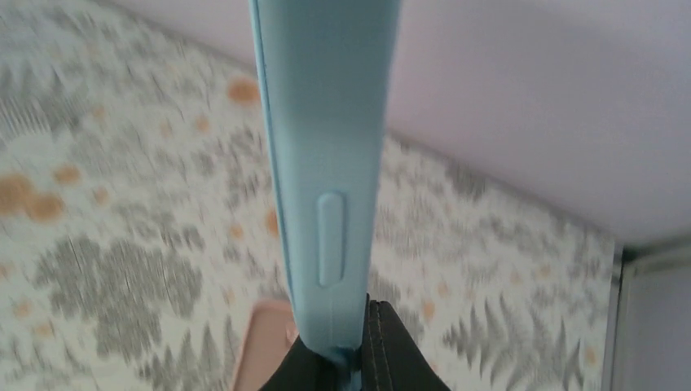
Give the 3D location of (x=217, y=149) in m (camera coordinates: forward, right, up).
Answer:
(0.401, -0.148, 0.057)

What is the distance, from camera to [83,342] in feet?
1.016

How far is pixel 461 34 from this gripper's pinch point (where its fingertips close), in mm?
281

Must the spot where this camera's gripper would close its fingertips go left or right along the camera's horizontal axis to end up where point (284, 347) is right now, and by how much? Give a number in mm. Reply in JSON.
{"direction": "left", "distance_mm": 61}

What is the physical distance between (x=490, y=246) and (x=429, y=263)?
0.079 metres

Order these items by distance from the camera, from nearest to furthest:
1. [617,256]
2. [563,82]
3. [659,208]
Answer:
[563,82]
[659,208]
[617,256]

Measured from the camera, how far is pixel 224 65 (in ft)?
1.471

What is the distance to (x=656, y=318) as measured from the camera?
15.26 inches

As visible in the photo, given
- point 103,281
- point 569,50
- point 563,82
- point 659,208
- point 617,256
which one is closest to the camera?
point 569,50

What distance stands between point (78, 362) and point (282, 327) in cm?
17.7

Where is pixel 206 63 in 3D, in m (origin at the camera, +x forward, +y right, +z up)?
(0.445, -0.180, 0.172)

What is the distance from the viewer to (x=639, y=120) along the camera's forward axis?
293 mm

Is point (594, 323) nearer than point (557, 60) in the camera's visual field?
No

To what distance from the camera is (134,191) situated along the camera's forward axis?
36.8cm

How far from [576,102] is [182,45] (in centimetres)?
45.4

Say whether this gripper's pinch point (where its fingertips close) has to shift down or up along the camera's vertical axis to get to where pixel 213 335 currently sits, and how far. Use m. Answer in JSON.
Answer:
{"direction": "down", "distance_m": 0.094}

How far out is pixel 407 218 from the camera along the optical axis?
0.402 meters

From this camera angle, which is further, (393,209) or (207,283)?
(393,209)

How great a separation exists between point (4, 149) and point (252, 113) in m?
0.258

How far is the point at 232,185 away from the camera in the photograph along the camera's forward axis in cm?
38.7

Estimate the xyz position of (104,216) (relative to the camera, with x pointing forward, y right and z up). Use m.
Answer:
(0.354, -0.248, -0.018)

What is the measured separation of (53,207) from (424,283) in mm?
390

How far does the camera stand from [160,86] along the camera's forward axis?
0.423m

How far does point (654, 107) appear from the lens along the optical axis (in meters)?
0.278

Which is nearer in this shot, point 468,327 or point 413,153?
point 468,327

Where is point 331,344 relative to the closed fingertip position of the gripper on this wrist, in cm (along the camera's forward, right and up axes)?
(-2.5, -0.5, 0.5)
